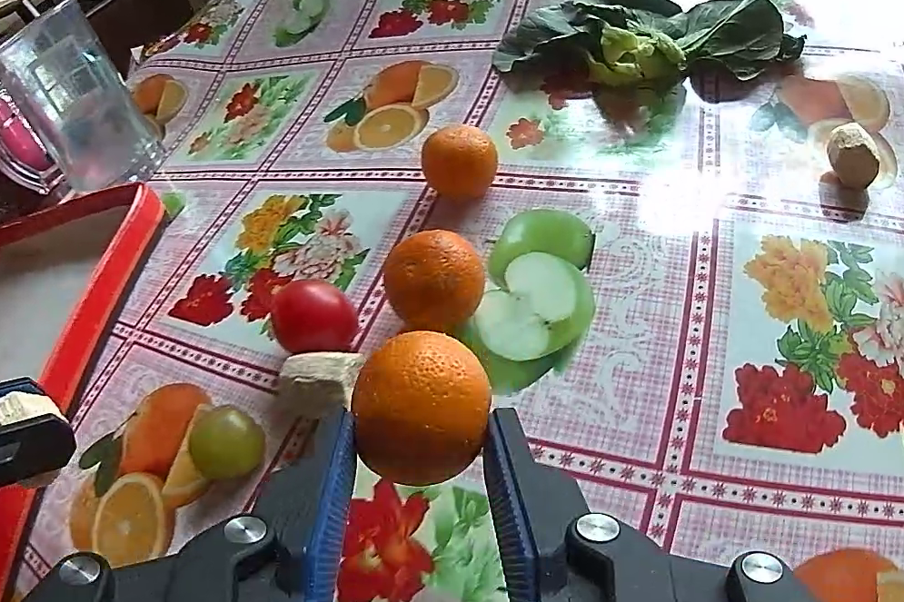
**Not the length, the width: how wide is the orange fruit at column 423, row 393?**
Best guess: 2.8 cm.

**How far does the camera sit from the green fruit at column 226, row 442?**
Depth: 17.5 cm.

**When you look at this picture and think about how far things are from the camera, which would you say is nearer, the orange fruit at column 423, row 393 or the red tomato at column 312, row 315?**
Pretty sure it's the orange fruit.

